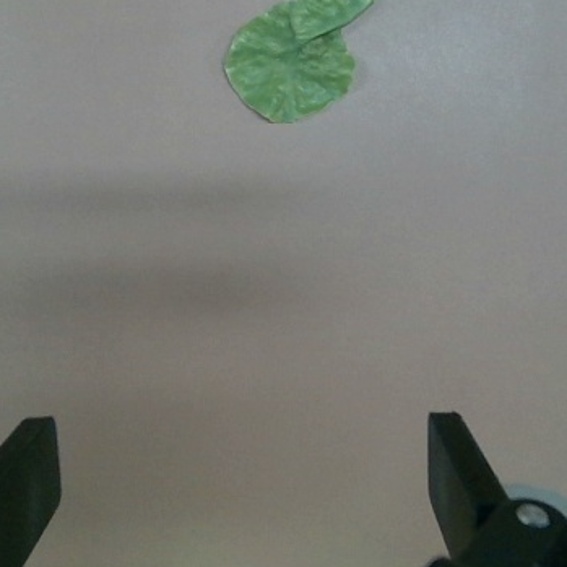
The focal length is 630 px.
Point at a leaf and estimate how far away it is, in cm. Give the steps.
Location: (288, 62)
Edges: (279, 5), (337, 99)
Span in pixels = sqrt((337 - 279)^2 + (99 - 5)^2) = 110 px
Physical span: about 10.0 cm
Depth = focal length * physical span / span in pixels = 630 * 10.0 / 110 = 57.3 cm
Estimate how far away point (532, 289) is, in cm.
60.2
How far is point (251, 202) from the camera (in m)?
0.599
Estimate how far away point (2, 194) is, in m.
0.606
